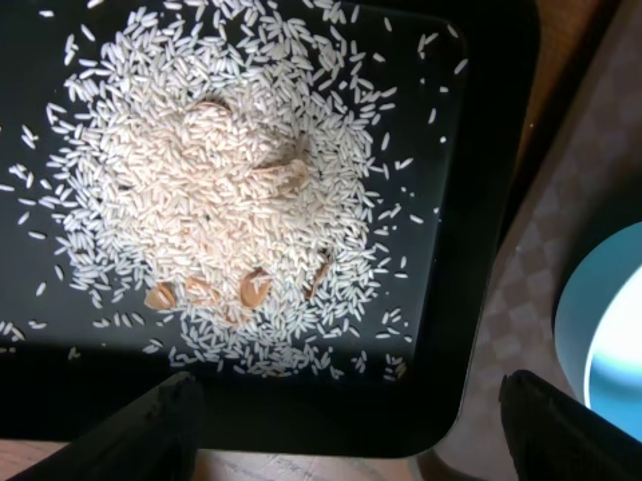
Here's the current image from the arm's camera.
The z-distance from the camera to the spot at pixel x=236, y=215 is 7 inches.
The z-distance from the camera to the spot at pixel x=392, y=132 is 7 inches.
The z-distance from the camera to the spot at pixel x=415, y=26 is 7 inches.
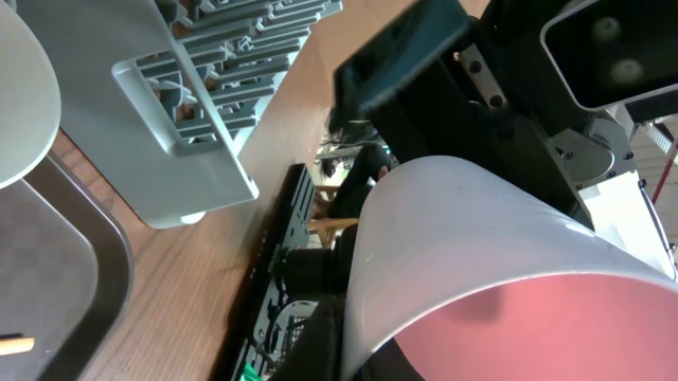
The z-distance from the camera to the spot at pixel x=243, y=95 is 12 inches.
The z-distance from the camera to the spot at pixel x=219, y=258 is 14 inches.
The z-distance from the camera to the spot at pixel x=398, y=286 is 3 inches.
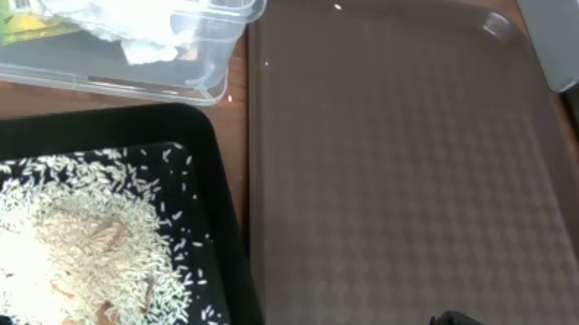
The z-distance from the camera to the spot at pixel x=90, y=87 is 14 inches.
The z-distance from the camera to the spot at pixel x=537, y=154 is 19 inches.
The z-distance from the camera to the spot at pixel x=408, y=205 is 16 inches.
